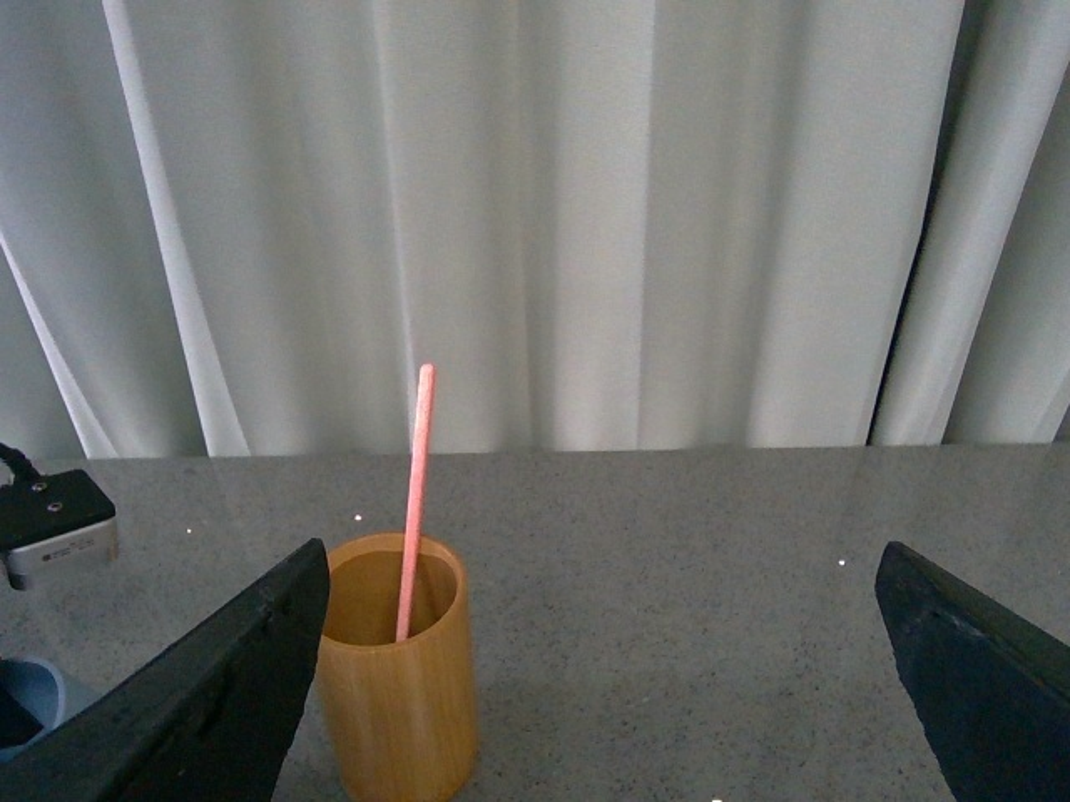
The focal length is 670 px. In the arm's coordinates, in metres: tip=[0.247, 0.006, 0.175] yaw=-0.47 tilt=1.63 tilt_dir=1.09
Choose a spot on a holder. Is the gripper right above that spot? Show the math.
Holder: pixel (397, 675)
Spot straight below the gripper: below the picture
Offset right in the picture ≈ -0.073 m
Offset up in the picture ≈ 0.129 m
Picture right, in the arm's axes = (cos(yaw), sin(yaw)) = (cos(-0.47), sin(-0.47)) = (0.892, -0.453)
Picture up, in the arm's axes = (-sin(yaw), cos(yaw)) = (0.453, 0.892)
Move = offset right × picture right + offset up × picture up = -0.073 × (0.892, -0.453) + 0.129 × (0.453, 0.892) = (-0.007, 0.148) m
Target = tip + move = (0.247, 0.006) + (-0.007, 0.148) = (0.240, 0.154) m
Distance to move = √((-0.007)² + 0.148²) = 0.148 m
Lined up (within 0.02 m)? 0.148 ≥ 0.02, so no
